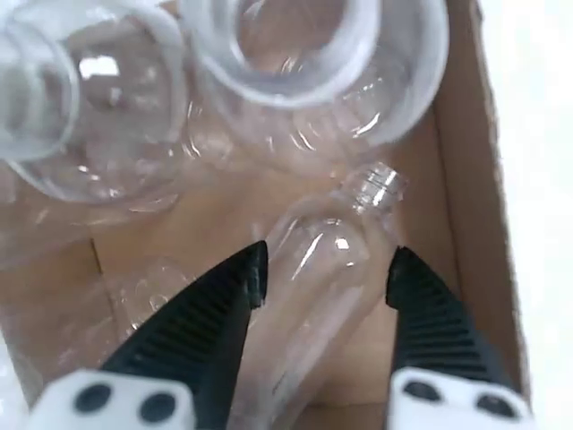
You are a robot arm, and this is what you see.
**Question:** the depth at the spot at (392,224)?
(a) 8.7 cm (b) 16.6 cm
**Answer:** b

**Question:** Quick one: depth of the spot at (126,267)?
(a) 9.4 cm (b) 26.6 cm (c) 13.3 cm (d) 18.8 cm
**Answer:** d

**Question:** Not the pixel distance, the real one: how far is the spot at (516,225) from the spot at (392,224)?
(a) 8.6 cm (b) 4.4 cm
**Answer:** b

